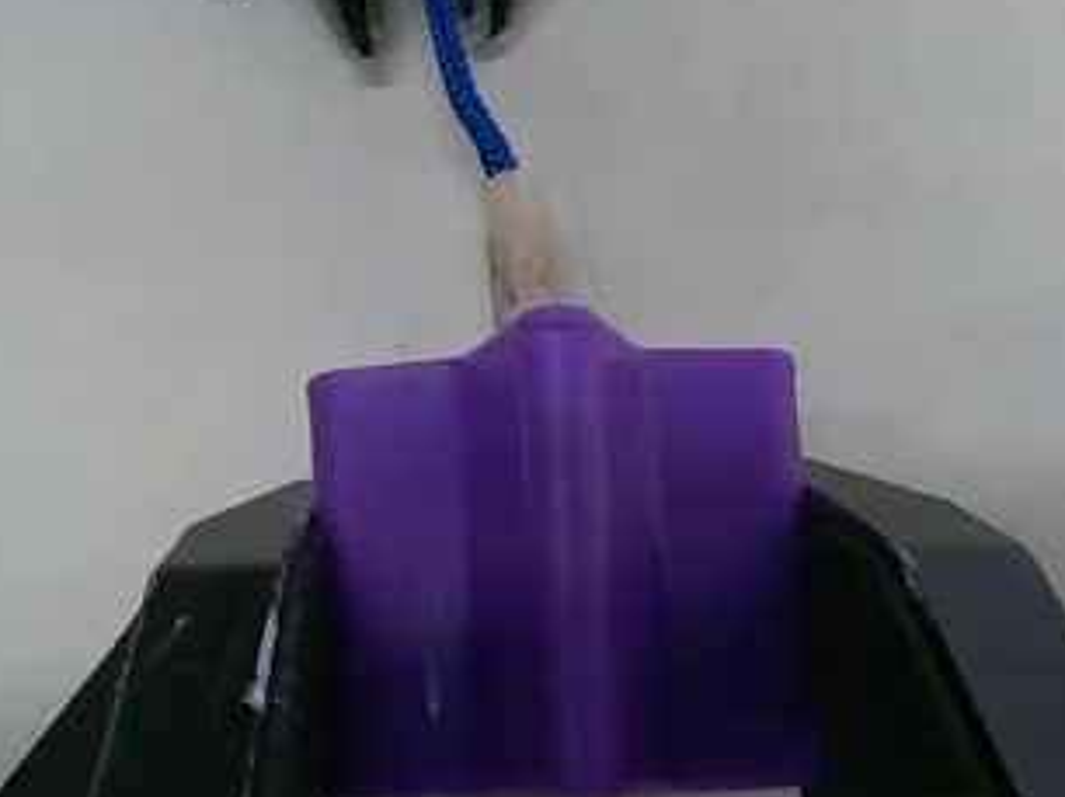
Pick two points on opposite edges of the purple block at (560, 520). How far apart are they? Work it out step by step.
True size ≈ 2.9 cm
Opposite edges: (549, 311), (576, 794)
Size in the image = √((576 - 549)² + (794 - 311)²) = 484 px
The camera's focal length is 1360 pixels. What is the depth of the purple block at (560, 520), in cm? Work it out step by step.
Distance from the camera = focal length · true size / size in the image = 1360 · 2.9 / 484 = 8.1 cm
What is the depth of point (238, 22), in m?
0.120
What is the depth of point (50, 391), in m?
0.112
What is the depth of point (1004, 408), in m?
0.108
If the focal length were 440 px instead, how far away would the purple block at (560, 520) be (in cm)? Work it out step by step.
Distance from the camera = focal length · true size / size in the image = 440 · 2.9 / 484 = 2.6 cm
